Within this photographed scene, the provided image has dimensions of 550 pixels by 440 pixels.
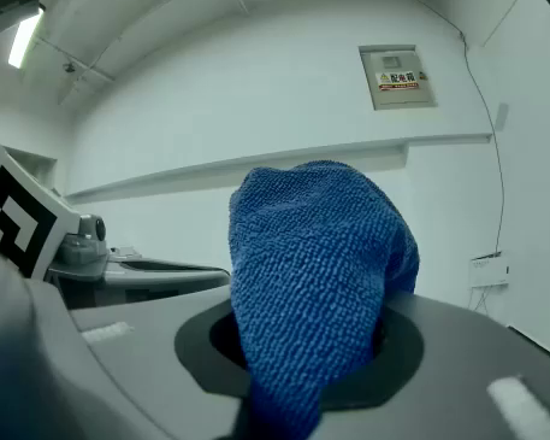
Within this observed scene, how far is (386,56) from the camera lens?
0.829 meters

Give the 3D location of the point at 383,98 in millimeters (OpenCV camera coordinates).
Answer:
(693, -788, 884)

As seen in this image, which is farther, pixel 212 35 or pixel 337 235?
pixel 212 35

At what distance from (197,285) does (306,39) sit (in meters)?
1.661

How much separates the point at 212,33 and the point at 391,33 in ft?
5.545

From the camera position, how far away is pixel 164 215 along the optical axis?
1.640 meters

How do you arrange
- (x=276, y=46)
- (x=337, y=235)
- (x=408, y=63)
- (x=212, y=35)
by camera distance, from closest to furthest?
1. (x=337, y=235)
2. (x=408, y=63)
3. (x=276, y=46)
4. (x=212, y=35)

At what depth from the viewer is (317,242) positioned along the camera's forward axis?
64mm

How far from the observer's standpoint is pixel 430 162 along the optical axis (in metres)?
0.834

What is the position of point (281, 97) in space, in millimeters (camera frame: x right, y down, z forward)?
(16, -818, 1055)

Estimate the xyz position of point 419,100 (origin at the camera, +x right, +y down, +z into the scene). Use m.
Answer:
(0.937, -0.769, 0.798)

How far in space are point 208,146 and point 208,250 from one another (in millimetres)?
801

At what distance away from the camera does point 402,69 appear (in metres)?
0.806

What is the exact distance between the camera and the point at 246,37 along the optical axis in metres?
1.126

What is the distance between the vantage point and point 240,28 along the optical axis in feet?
3.755

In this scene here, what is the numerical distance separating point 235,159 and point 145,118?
1.241 m

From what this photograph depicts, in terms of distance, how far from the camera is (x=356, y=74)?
0.882 meters

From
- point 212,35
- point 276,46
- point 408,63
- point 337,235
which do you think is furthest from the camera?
point 212,35

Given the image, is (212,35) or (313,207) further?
(212,35)

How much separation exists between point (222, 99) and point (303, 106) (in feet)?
2.155

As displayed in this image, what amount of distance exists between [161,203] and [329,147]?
5.147 feet

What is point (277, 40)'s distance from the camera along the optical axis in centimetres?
103.9

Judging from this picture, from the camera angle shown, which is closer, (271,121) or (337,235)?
(337,235)
